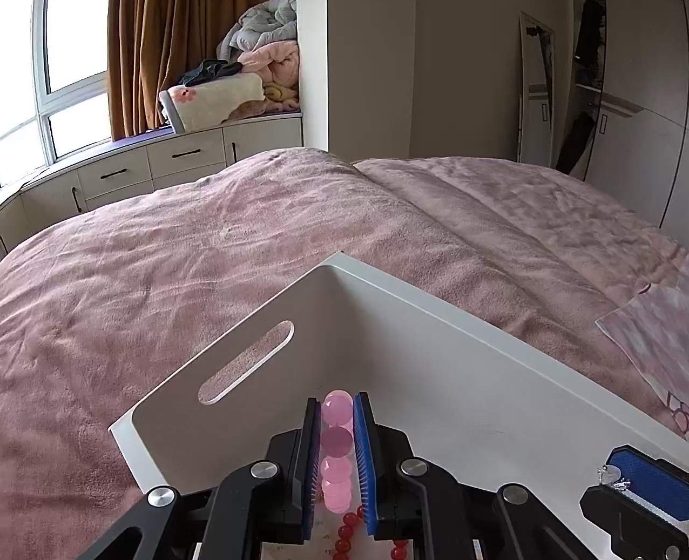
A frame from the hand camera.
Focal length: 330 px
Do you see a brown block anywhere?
No
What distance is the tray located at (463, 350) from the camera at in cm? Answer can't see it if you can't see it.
17.4cm or so.
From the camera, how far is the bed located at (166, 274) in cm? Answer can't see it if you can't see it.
Approximately 38.1cm.
